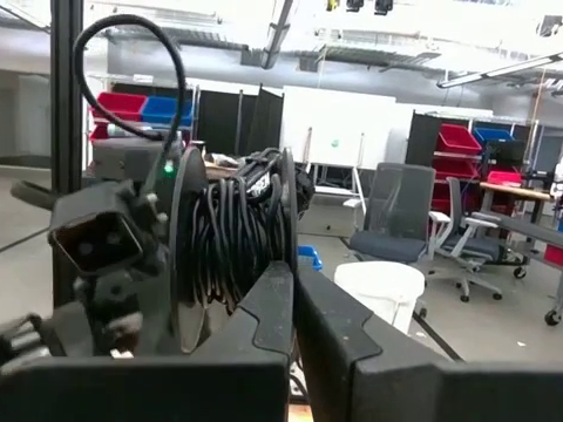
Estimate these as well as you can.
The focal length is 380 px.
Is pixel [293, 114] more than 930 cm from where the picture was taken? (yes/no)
no
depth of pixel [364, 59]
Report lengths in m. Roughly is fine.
roughly 5.56 m
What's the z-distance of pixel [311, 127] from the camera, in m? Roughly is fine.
roughly 5.02 m
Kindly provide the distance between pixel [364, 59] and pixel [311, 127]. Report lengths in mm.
roughly 1459 mm
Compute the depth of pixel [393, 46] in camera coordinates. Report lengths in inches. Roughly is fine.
roughly 210 in
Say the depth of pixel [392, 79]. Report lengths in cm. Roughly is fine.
roughly 565 cm
